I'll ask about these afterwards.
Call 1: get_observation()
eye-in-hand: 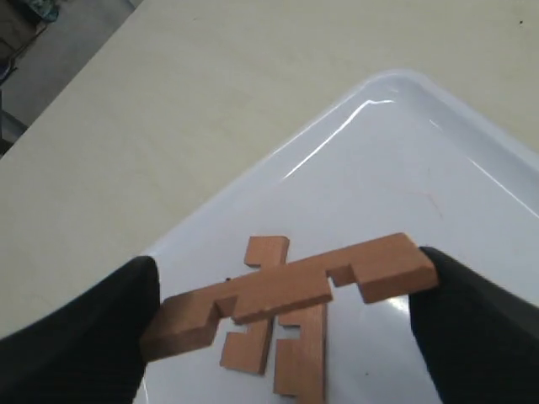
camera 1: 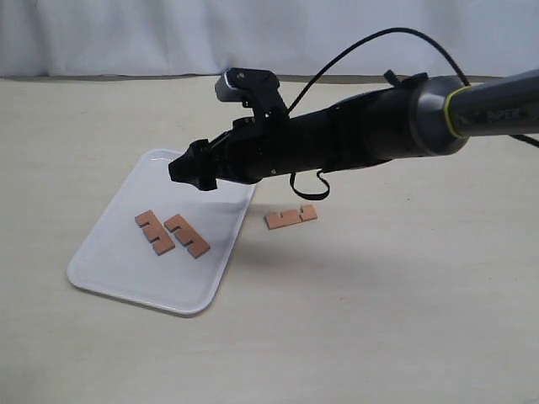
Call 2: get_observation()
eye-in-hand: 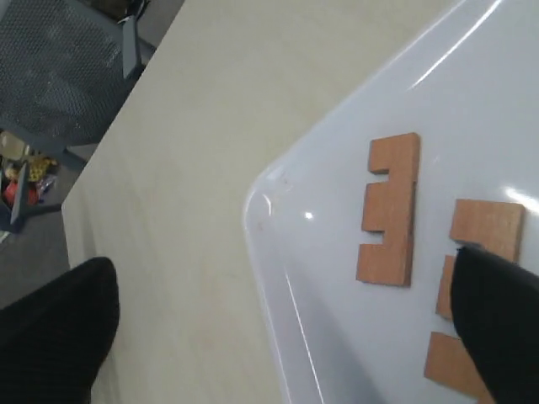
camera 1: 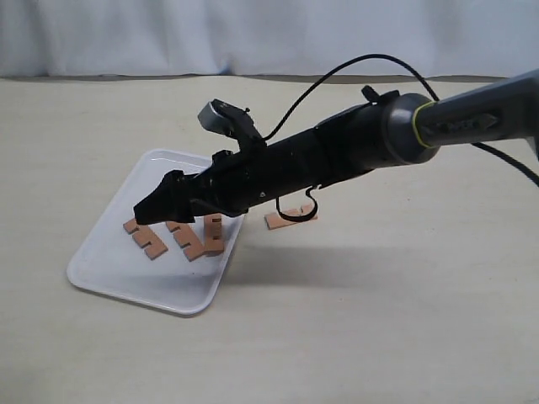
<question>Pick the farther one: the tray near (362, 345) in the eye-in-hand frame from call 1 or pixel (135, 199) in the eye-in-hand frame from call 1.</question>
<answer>pixel (135, 199) in the eye-in-hand frame from call 1</answer>
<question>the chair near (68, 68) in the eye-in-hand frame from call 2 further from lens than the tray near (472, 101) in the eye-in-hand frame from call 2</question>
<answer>yes</answer>
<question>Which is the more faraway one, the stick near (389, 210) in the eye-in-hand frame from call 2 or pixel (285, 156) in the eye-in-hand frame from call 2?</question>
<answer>pixel (285, 156) in the eye-in-hand frame from call 2</answer>
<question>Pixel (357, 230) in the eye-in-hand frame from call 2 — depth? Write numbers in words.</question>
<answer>twenty-two centimetres</answer>
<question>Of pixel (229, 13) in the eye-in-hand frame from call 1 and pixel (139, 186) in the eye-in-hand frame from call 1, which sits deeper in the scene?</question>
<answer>pixel (229, 13) in the eye-in-hand frame from call 1</answer>
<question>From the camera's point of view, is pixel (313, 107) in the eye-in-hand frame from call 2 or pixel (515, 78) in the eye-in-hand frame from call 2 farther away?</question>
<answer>pixel (313, 107) in the eye-in-hand frame from call 2</answer>
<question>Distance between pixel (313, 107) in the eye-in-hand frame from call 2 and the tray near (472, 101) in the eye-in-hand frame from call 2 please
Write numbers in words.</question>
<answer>ten centimetres</answer>
